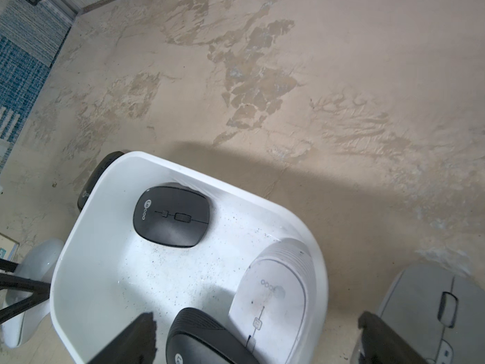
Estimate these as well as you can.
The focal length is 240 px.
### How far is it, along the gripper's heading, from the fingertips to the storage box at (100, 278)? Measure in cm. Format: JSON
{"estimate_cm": 13.1}

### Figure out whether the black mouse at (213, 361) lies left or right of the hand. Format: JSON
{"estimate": "left"}

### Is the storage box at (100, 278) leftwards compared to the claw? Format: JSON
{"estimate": true}

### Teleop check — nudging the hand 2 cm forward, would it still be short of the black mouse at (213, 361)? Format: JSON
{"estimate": true}

